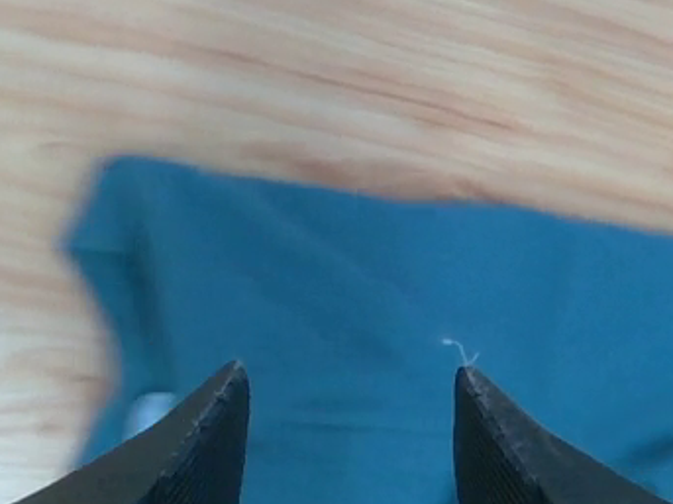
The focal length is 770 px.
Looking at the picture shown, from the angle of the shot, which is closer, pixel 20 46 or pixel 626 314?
pixel 20 46

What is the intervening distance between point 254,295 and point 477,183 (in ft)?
0.38

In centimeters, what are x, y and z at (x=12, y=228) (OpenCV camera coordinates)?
(-12.3, -0.9, 29.3)

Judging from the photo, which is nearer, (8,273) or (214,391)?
(214,391)

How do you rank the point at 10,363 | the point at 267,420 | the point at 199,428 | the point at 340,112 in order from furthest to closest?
the point at 340,112 > the point at 267,420 > the point at 10,363 > the point at 199,428

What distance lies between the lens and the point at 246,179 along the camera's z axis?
32.1 cm

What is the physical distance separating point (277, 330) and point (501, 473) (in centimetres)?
22.2

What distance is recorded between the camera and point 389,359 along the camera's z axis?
0.33 meters

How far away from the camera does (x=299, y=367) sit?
0.32m

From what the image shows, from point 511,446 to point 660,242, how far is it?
0.31m

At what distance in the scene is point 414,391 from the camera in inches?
13.04

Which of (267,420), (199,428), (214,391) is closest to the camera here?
(199,428)

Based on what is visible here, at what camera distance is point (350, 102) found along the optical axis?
0.34 metres

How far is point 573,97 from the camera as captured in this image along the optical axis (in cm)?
37.3

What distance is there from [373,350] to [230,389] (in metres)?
0.20

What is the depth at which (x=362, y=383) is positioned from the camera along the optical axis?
0.33 m

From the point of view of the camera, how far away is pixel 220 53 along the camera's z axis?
323 millimetres

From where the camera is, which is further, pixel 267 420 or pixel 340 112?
pixel 340 112

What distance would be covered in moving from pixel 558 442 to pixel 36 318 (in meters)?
0.24

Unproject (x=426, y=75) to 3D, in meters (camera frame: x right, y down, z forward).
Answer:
(0.041, -0.080, 0.351)

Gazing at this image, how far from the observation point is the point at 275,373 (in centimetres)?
31.5

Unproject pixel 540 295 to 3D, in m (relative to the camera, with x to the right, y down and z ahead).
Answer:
(0.095, 0.020, 0.355)

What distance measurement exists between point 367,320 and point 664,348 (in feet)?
0.51
